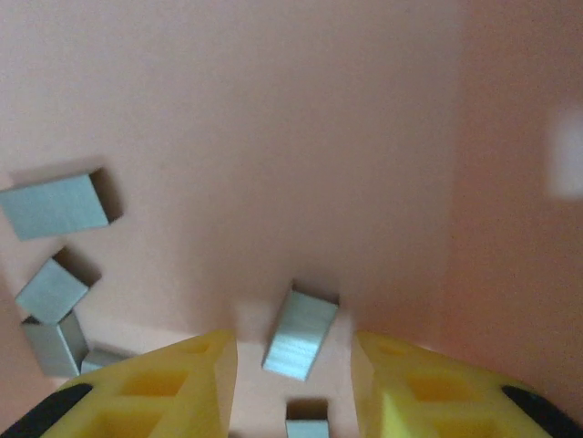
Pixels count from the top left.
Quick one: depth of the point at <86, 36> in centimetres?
approx. 7.3 cm
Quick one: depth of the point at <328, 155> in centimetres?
approx. 7.9 cm
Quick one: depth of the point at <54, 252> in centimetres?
approx. 9.4 cm
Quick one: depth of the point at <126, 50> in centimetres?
approx. 7.3 cm
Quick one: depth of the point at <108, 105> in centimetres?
approx. 7.8 cm
